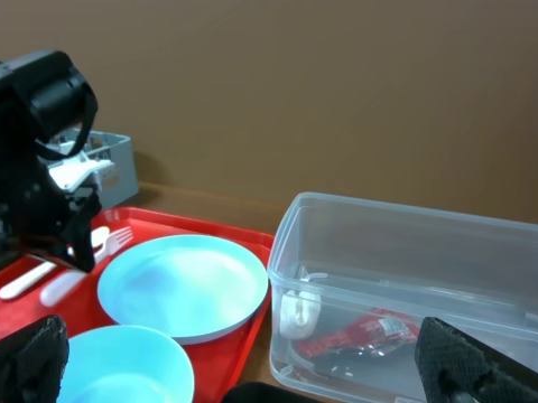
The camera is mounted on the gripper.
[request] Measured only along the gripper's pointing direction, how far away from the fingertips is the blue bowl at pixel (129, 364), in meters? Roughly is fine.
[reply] 0.14
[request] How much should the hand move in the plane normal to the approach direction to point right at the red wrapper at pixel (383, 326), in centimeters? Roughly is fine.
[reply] right: 11 and down: 13
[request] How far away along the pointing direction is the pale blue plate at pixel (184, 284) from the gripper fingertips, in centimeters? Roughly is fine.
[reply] 27
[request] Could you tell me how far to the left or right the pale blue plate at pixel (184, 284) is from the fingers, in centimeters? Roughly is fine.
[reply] left: 7
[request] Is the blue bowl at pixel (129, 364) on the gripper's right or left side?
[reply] left
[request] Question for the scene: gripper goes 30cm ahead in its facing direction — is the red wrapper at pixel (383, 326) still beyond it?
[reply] nope
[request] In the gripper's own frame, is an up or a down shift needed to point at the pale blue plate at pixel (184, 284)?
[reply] down
